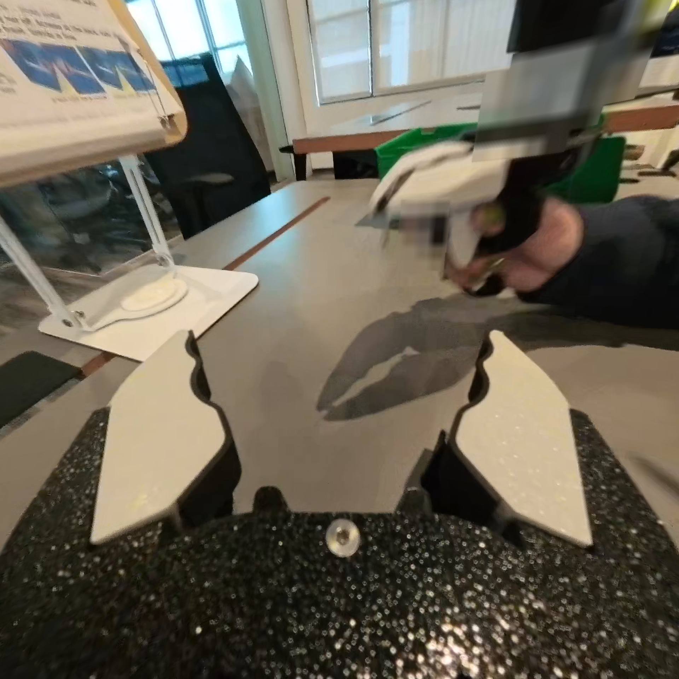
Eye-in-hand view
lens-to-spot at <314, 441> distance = 0.187 m.
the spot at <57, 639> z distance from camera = 0.042 m.
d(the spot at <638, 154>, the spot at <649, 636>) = 0.848 m.
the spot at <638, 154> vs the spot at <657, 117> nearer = The spot at <657, 117>.
